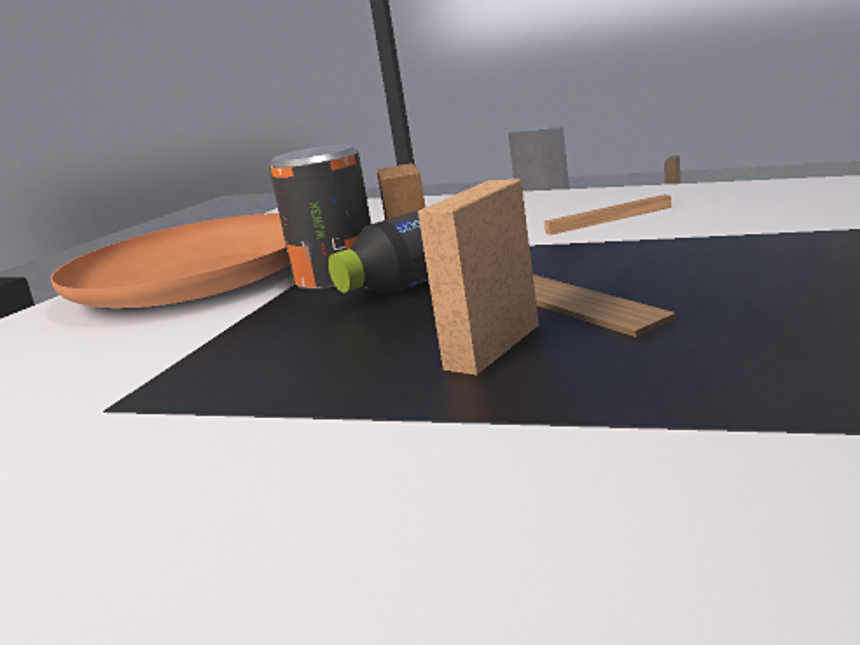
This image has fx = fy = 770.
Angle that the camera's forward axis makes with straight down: 70°
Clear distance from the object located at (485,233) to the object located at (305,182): 17.5 centimetres
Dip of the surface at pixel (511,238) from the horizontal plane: 90°
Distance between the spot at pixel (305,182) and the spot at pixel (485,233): 22.3 centimetres
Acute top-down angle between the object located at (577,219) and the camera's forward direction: 77°
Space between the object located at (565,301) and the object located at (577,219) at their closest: 11.7 centimetres
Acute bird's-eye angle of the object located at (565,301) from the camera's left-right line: 58°
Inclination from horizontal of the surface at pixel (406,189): 90°
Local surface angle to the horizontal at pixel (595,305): 0°
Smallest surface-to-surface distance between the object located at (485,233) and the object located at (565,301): 2.3 centimetres
